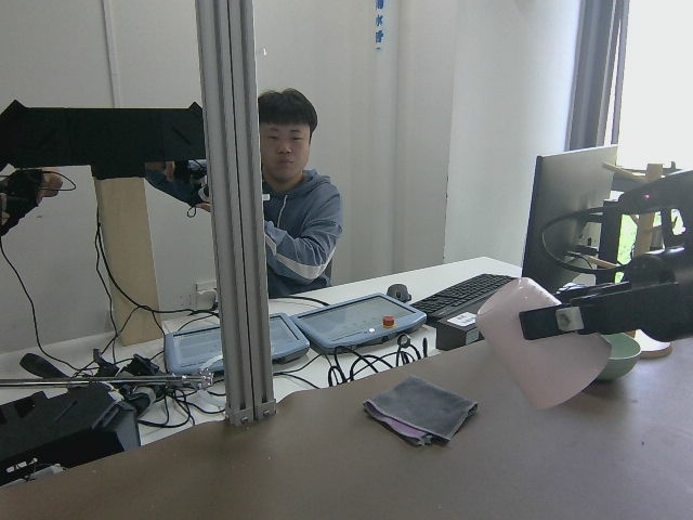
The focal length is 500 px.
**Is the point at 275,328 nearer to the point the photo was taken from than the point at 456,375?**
No.

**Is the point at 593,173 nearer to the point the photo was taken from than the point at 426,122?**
Yes.

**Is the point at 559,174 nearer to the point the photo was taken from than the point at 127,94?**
Yes.

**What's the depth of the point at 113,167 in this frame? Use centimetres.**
109.7cm.

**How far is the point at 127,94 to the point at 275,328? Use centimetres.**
157.5cm.

